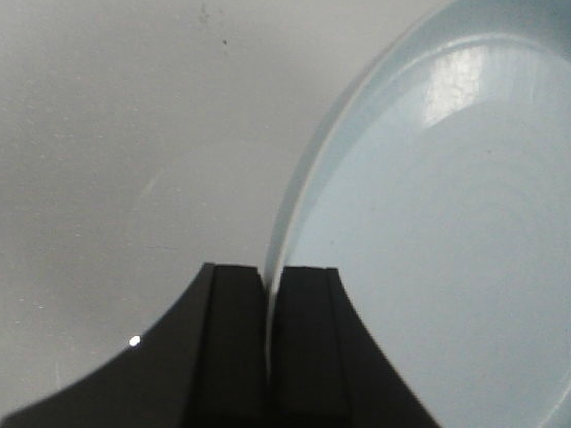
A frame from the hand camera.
<question>the depth at point (63, 403)?</question>
<answer>about 68 millimeters</answer>
<question>How far back from the lens is point (389, 82)?</question>
<answer>about 138 millimeters</answer>
<question>In terms of distance from the camera, does point (534, 104) exceed point (66, 377)?</question>
<answer>no</answer>
